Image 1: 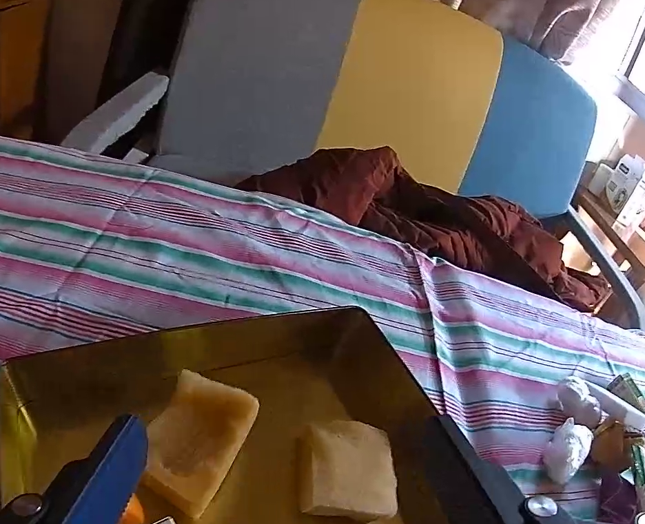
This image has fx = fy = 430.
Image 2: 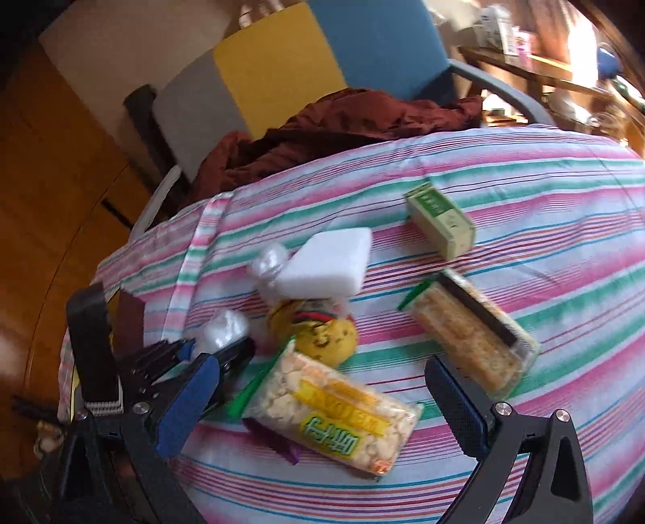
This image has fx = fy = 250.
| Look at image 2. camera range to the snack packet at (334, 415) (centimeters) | 12.5 |
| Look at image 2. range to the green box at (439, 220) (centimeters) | 18.3 |
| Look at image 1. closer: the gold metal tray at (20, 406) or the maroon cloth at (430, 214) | gold metal tray |
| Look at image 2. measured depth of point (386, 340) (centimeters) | 18.1 |
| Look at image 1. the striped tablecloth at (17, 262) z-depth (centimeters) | 32.5 |
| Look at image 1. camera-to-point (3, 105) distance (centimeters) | 83.0 |
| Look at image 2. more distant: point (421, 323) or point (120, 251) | point (120, 251) |
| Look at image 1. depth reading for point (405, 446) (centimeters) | 30.3 |
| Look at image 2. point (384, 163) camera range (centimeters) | 28.8 |
